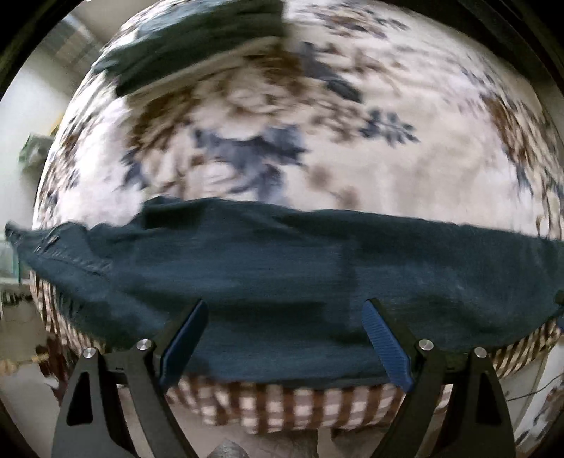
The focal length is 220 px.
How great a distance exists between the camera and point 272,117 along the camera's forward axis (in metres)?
0.22

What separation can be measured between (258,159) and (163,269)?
15.0cm

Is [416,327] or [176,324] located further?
[416,327]

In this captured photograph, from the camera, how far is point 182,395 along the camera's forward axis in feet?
0.59

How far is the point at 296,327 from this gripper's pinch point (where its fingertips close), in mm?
60

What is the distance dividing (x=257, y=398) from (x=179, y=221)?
7.82 inches

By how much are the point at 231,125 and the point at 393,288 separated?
0.24 meters

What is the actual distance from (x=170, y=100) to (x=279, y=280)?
1.033ft

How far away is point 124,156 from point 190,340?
309 mm

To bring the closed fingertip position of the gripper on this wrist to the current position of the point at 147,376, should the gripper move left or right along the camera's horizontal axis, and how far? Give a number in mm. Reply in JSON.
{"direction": "left", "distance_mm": 46}

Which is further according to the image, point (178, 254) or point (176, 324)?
point (178, 254)

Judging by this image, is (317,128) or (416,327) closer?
(416,327)

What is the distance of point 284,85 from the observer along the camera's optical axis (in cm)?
22.6

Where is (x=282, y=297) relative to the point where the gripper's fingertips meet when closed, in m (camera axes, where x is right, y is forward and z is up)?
(0.001, 0.048, -0.014)

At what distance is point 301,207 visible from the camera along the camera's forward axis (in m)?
0.20

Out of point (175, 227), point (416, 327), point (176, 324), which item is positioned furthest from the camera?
point (175, 227)

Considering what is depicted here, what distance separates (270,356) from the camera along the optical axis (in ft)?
0.57

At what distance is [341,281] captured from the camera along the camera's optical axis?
176 millimetres

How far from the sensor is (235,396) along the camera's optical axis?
7.00 inches

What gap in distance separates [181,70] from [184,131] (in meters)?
0.14

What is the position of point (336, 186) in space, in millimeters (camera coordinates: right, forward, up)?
(52, 197, 50)

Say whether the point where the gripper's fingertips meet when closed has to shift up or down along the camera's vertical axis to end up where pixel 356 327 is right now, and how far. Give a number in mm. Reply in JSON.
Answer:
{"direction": "down", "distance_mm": 41}

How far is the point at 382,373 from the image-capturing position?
155mm

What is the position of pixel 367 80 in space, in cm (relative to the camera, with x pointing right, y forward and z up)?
(11.1, 20.9, 20.7)

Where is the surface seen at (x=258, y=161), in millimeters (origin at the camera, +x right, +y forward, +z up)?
(-24, 213, 80)

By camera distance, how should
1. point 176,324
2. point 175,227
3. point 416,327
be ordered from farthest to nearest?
point 175,227
point 416,327
point 176,324

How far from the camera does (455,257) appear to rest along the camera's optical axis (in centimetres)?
16.5
